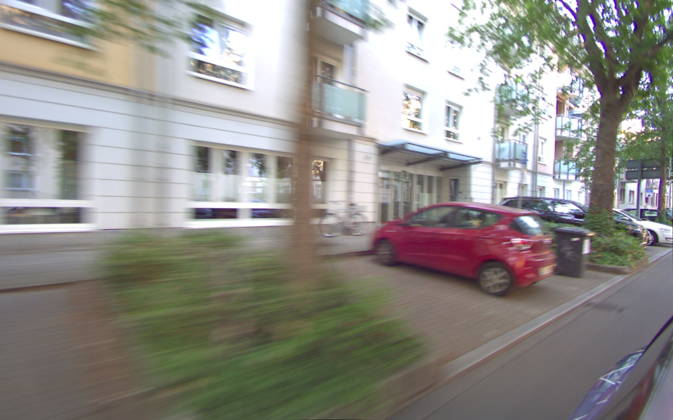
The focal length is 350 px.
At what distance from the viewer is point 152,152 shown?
24.7 ft

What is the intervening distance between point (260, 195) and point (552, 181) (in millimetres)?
21666

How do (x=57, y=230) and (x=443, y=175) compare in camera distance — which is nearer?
(x=57, y=230)

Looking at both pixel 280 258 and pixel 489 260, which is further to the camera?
pixel 280 258

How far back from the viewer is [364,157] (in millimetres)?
11685

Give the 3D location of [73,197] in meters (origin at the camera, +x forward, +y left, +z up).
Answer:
(6.85, 5.09, 0.15)

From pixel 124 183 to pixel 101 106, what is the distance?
4.92 feet

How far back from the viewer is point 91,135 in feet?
22.8

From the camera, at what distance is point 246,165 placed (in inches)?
588

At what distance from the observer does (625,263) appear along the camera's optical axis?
829 centimetres

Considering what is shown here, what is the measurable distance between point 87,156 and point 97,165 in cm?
27

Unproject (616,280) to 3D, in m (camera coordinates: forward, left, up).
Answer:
(7.25, -5.92, -1.50)

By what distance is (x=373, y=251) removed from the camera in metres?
7.84

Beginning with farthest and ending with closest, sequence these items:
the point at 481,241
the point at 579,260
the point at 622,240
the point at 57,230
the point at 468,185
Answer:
the point at 468,185 → the point at 622,240 → the point at 579,260 → the point at 57,230 → the point at 481,241

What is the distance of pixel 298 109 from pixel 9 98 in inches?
247

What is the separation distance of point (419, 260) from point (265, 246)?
11.5 ft

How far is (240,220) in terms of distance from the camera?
50.4ft

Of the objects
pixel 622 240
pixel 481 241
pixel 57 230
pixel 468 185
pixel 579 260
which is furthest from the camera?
pixel 468 185

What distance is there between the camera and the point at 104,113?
695 centimetres

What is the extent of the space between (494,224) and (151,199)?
6920 millimetres

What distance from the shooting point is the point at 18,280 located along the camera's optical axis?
4.62 m

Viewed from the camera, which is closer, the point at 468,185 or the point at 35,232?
the point at 35,232

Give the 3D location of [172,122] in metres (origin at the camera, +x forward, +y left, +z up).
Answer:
(7.82, 3.58, 1.80)
